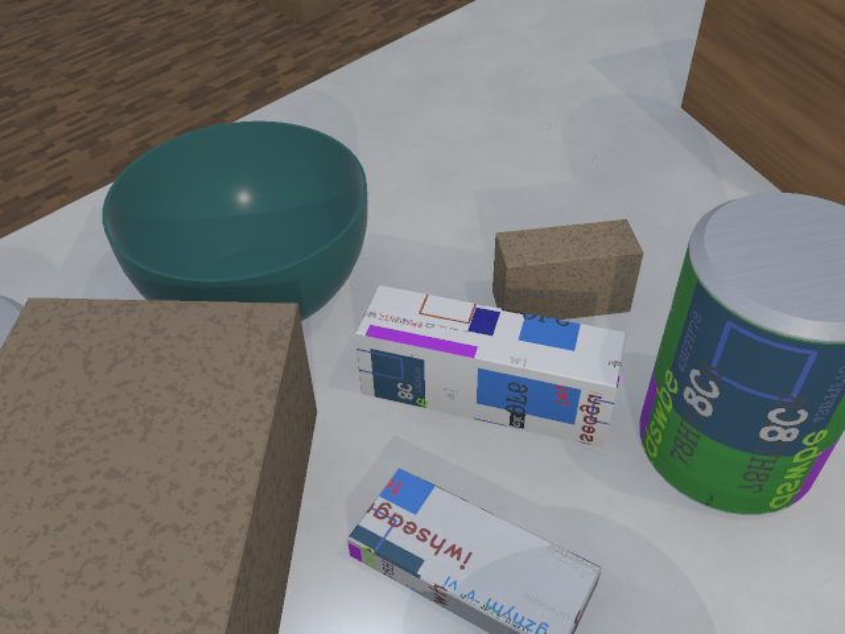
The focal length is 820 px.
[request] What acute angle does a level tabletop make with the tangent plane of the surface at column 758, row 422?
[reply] 90°
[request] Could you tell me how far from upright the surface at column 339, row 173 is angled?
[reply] 8°
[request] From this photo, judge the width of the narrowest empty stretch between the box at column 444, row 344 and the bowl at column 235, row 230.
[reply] 1.7 centimeters
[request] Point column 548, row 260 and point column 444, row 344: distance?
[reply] 7.2 centimeters
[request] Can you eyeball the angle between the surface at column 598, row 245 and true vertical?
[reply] 90°
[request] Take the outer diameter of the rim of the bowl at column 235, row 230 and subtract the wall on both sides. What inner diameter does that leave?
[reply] 11.7 centimeters
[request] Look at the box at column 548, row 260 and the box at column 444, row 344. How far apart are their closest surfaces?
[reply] 2.8 centimeters
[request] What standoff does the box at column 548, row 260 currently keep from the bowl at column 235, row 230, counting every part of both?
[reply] 6.2 centimeters
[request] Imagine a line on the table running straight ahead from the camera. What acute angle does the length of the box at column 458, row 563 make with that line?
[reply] 58°
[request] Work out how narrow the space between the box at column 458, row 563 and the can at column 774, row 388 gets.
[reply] 5.4 centimeters
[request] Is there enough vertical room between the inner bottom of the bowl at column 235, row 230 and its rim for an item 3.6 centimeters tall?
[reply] yes
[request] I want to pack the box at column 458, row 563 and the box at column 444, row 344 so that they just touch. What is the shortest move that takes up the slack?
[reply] 4.2 centimeters
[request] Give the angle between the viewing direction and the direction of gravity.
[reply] 44°
